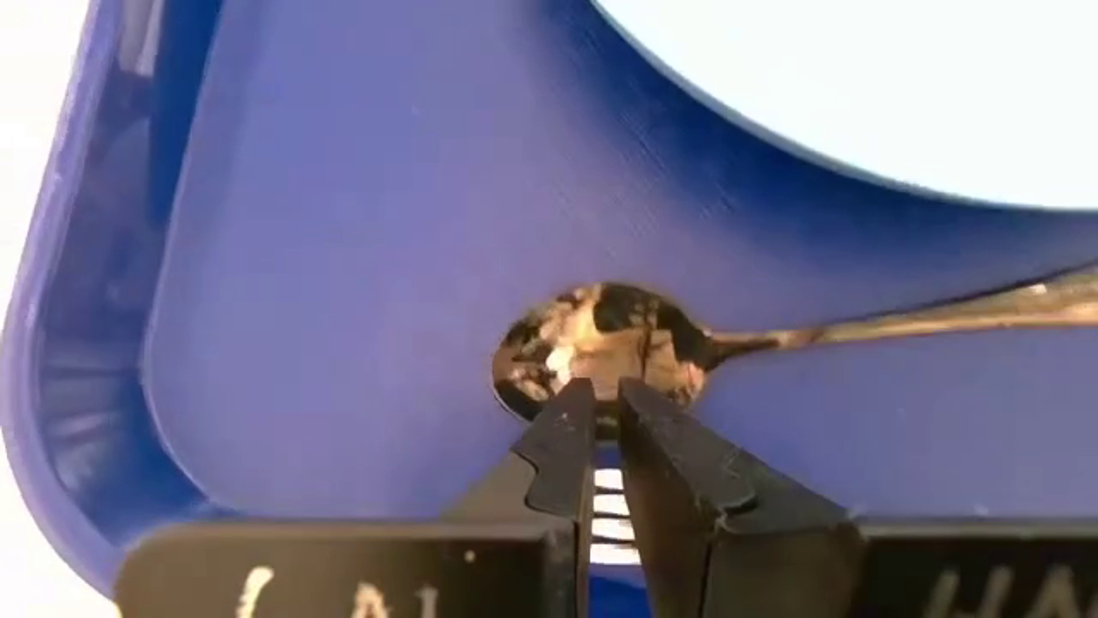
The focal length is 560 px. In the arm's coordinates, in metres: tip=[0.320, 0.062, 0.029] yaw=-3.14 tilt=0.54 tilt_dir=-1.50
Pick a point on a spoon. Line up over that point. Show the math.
Spoon: at (611, 332)
Spot straight below the gripper: (599, 414)
Error right in the image: about 0.003 m
Error up in the image: about 0.021 m
Image right, in the arm's axes = (cos(yaw), sin(yaw)) = (cos(-3.14), sin(-3.14)) = (-1.000, -0.002)
Image up, in the arm's axes = (-sin(yaw), cos(yaw)) = (0.002, -1.000)
Move = error right * image right + error up * image up = 0.003 * (-1.000, -0.002) + 0.021 * (0.002, -1.000) = (-0.003, -0.021) m
New position = tip + move = (0.320, 0.062) + (-0.003, -0.021) = (0.317, 0.041) m
Distance to move = sqrt((-0.003)^2 + (-0.021)^2) = 0.021 m
Lined up before the move (within 0.02 m)? 0.021 >= 0.02, so no
